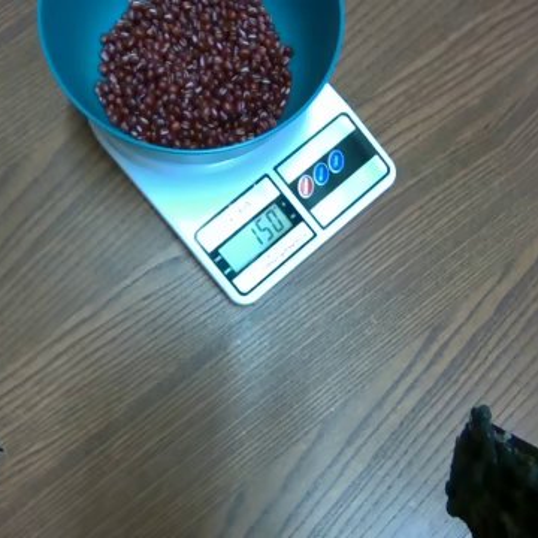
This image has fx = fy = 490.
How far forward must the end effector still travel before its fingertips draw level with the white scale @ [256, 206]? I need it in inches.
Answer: 9.8 inches
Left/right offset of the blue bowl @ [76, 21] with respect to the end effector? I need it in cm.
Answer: Left 9.3 centimetres
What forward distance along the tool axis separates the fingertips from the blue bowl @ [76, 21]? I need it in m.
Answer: 0.258 metres
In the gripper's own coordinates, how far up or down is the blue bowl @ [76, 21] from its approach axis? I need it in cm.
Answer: Up 7.9 centimetres
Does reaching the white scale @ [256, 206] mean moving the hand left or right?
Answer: Right
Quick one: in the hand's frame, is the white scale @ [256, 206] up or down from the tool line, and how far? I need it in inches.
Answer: Down 1.4 inches
